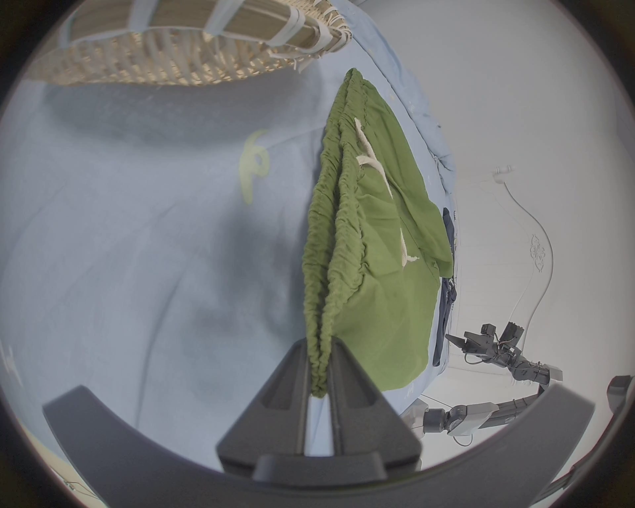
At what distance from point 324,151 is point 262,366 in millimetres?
171

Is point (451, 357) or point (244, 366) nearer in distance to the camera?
point (244, 366)

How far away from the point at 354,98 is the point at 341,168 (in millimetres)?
117

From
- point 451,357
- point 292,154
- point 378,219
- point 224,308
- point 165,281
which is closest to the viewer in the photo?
point 165,281

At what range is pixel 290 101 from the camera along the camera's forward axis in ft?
0.403

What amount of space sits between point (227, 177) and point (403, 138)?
22.5cm

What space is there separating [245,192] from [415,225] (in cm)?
24.1

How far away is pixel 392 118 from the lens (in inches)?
7.01

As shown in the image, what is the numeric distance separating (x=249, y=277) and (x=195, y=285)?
3.2 cm

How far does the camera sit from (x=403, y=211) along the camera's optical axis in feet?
0.726

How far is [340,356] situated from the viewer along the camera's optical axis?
7.4 centimetres

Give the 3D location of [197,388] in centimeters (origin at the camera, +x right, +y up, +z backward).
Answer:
(-6.9, -7.7, -6.9)

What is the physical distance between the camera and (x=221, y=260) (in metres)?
0.088

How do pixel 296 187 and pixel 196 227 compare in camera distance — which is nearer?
pixel 196 227

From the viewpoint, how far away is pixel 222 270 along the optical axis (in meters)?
0.088

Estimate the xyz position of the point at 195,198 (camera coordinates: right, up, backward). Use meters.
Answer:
(-0.067, 0.030, -0.079)

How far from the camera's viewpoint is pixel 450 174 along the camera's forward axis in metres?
0.743

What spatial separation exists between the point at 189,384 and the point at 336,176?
0.563 feet

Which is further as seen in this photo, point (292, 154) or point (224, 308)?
point (292, 154)

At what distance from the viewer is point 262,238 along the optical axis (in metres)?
0.107

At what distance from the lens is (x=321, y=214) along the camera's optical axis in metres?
0.117

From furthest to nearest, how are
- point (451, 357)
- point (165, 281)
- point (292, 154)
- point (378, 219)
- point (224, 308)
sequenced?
1. point (451, 357)
2. point (378, 219)
3. point (292, 154)
4. point (224, 308)
5. point (165, 281)

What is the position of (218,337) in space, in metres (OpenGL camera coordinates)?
(-0.056, -0.047, -0.083)
